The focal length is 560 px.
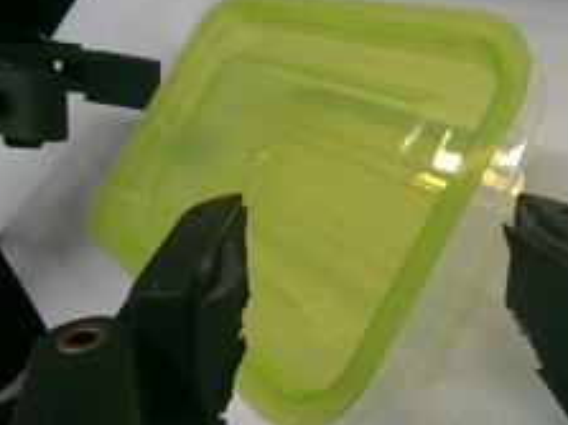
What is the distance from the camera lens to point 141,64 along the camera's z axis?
254mm

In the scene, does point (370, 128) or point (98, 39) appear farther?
point (98, 39)

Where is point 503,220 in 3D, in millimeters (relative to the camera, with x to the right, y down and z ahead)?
(67, 2, 163)

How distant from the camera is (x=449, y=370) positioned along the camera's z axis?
0.516ft

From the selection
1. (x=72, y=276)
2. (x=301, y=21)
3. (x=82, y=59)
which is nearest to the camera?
(x=301, y=21)

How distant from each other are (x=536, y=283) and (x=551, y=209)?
13 millimetres

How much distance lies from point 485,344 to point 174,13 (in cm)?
29.3

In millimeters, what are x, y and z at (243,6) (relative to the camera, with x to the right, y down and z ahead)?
(-15, -79, 212)

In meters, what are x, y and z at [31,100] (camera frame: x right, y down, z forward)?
(-0.084, -0.038, 0.192)

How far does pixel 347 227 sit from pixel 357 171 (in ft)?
0.071

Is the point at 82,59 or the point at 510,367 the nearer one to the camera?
the point at 510,367

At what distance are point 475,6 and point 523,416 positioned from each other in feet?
0.470

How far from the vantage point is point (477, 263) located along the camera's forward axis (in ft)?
0.536

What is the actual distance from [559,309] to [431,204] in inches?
3.89

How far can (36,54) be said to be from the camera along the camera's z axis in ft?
0.839

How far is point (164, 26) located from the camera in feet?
1.193

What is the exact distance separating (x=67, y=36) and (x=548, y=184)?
1.403 ft

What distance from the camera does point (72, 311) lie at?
0.306 meters

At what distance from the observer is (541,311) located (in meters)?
0.089

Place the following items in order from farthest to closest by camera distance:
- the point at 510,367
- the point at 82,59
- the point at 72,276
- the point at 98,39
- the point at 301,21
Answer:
the point at 98,39
the point at 72,276
the point at 82,59
the point at 301,21
the point at 510,367

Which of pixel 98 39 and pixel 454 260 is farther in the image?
pixel 98 39

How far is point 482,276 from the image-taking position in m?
0.161

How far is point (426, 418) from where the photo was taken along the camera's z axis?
157 millimetres
